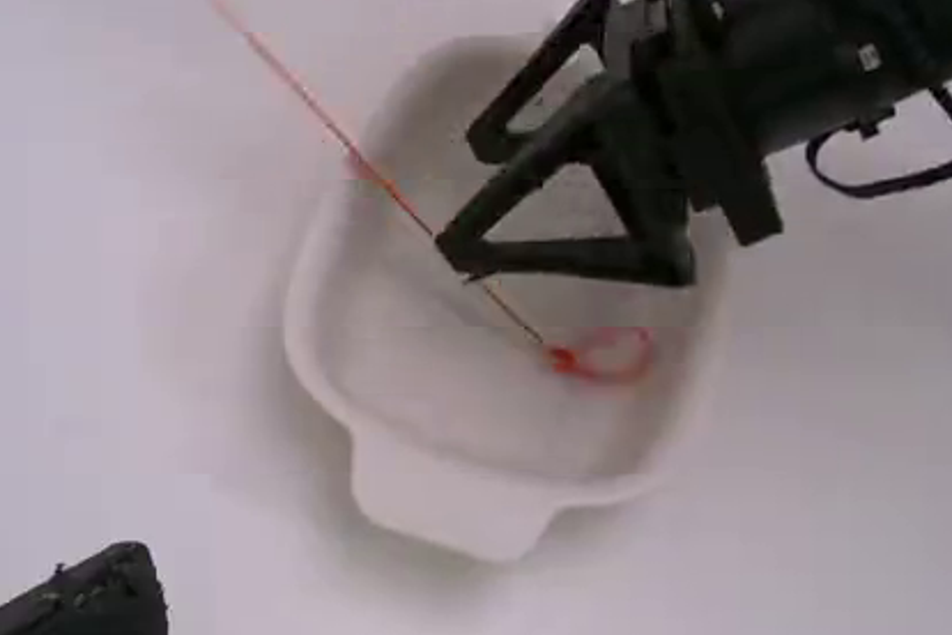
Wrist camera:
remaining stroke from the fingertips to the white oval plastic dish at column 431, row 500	0.133 m
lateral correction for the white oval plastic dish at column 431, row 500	left
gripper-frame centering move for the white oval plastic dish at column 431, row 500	left by 0.049 m, then down by 0.104 m
